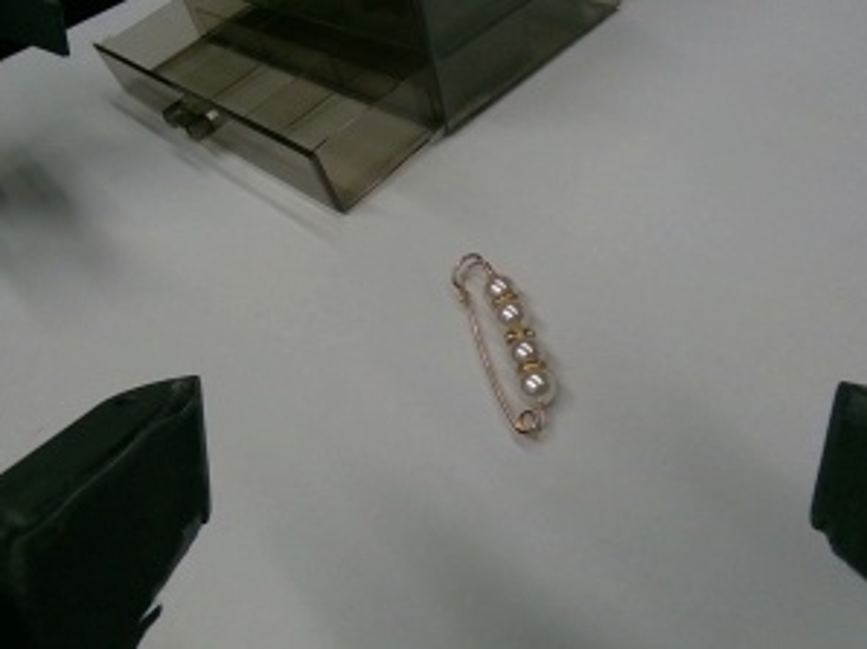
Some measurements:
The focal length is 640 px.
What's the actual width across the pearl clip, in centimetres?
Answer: 1.9 cm
